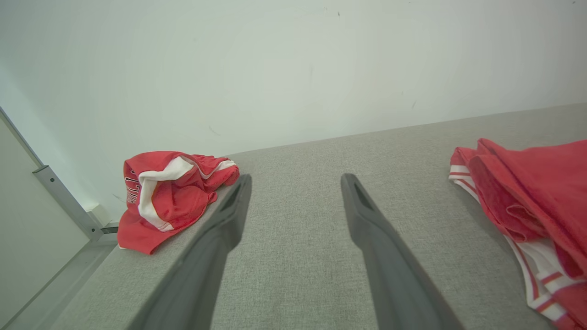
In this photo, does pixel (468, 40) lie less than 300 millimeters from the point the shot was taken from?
no
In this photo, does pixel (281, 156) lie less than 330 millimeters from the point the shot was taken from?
no
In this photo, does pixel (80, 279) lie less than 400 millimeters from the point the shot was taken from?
no
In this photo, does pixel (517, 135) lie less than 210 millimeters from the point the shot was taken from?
no
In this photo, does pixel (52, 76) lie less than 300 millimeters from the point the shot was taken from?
no
